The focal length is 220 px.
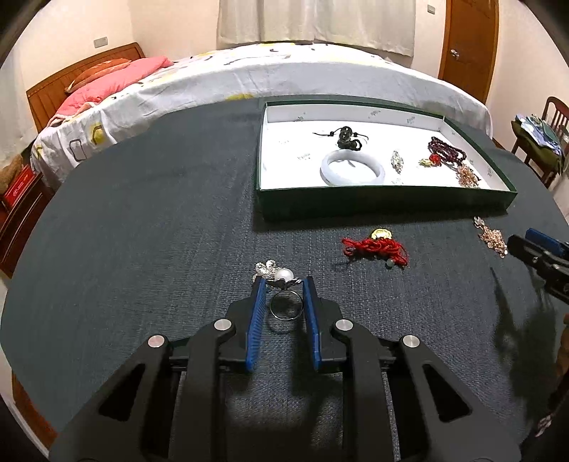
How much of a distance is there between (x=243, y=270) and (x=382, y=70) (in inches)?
23.60

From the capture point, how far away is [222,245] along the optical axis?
171 mm

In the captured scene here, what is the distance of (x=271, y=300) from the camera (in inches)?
5.57

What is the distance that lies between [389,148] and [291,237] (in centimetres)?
19.8

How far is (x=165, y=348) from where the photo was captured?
6.1 cm

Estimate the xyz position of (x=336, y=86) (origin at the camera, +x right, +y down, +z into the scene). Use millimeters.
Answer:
(131, -366, 466)

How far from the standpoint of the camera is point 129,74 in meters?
0.782

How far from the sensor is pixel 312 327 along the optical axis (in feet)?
0.262

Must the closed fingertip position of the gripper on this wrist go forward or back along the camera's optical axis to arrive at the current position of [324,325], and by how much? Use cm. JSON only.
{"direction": "back", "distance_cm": 5.0}

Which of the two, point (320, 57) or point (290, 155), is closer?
point (290, 155)

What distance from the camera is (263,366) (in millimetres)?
114

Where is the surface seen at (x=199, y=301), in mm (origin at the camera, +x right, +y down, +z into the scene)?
(-61, 51, 141)

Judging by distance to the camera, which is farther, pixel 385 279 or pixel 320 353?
pixel 385 279

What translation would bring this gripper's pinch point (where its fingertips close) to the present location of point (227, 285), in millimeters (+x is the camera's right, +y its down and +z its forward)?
(-41, 5, 19)

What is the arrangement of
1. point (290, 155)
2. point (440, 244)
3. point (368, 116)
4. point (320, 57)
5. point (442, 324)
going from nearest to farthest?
point (442, 324)
point (440, 244)
point (290, 155)
point (368, 116)
point (320, 57)

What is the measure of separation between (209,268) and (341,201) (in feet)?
0.374

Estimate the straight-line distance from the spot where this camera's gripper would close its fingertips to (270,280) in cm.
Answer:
1.3

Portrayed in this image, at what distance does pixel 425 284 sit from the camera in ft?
0.461

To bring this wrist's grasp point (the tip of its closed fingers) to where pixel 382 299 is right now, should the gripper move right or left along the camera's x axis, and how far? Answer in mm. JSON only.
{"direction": "right", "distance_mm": 69}

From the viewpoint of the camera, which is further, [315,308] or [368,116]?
[368,116]

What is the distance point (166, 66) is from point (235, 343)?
1.773m

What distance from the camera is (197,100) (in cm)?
49.4

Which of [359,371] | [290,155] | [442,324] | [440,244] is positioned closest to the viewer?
[359,371]

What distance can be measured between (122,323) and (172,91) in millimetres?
620

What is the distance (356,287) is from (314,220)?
67 millimetres

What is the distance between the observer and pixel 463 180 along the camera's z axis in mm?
214

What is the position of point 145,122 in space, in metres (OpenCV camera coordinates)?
(-0.427, -0.327, 0.515)
